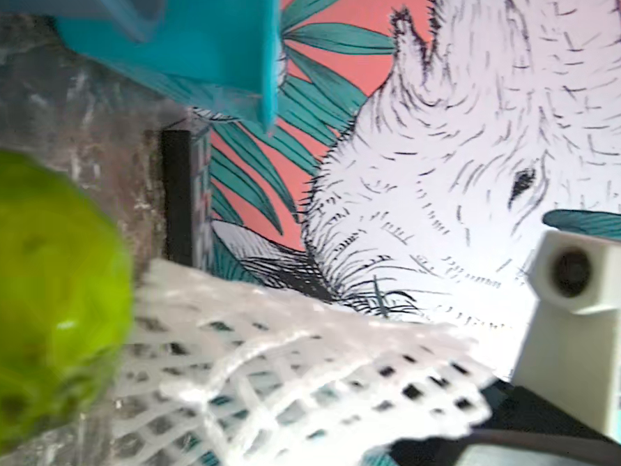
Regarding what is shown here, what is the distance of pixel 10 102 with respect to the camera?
0.568 ft

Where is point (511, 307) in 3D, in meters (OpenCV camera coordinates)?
(0.283, 0.104, 0.736)

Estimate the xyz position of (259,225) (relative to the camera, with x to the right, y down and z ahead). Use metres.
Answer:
(-0.082, -0.009, 0.705)

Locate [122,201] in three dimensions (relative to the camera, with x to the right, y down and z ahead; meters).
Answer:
(-0.136, -0.021, 0.321)

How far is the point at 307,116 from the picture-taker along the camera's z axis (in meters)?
0.71

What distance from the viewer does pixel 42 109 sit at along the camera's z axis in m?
0.20

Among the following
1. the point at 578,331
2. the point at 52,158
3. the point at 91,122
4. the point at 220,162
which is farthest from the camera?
the point at 220,162

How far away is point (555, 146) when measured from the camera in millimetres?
741

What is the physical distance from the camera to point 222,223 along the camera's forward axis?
70.0 cm

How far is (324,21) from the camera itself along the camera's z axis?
71.2cm

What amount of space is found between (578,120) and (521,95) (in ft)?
0.28

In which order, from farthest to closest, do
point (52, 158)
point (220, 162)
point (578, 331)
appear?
point (220, 162) → point (578, 331) → point (52, 158)

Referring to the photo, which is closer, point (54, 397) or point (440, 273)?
point (54, 397)

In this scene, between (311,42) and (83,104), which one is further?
(311,42)

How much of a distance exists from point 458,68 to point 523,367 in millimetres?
568

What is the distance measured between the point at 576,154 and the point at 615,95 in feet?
0.30

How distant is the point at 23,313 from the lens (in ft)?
0.25

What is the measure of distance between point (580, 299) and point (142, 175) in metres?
0.30

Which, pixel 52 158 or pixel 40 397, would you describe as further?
pixel 52 158

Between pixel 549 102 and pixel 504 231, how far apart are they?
0.591ft

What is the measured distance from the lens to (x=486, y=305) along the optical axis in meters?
0.73

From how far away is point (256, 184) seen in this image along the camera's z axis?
0.70 m

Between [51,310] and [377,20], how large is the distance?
0.72 m
